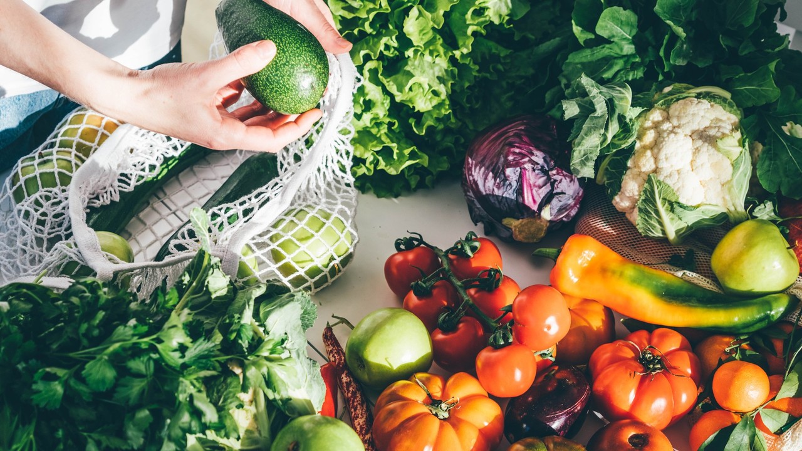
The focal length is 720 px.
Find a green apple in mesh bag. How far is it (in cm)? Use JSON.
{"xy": [311, 245], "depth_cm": 65.1}
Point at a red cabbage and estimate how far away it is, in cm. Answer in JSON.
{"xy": [520, 180], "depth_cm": 69.0}
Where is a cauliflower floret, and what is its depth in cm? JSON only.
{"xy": [680, 155], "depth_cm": 66.0}
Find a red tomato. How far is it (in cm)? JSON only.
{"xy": [646, 377], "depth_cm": 56.9}
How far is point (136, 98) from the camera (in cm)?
56.3
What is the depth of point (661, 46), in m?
0.674
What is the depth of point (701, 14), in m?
0.669
